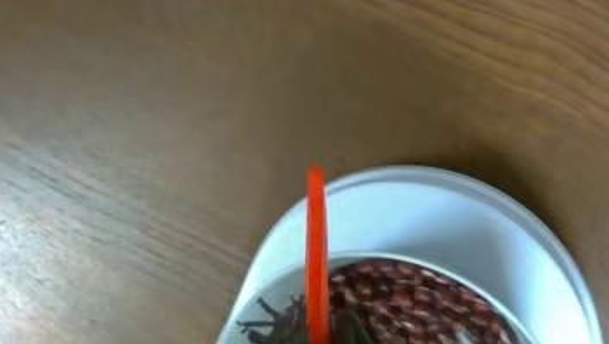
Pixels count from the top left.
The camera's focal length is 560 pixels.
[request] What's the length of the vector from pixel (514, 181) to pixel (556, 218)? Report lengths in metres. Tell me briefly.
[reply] The real-world distance between pixel (514, 181) and pixel (556, 218) is approximately 0.02 m.
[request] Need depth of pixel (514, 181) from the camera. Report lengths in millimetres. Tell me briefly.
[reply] Seen from the camera, pixel (514, 181) lies at a depth of 239 mm.
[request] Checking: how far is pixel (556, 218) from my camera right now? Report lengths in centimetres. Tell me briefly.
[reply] Pixel (556, 218) lies at roughly 24 cm from the camera.
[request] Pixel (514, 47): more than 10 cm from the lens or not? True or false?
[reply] True.
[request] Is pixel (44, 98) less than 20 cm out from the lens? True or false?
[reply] False.
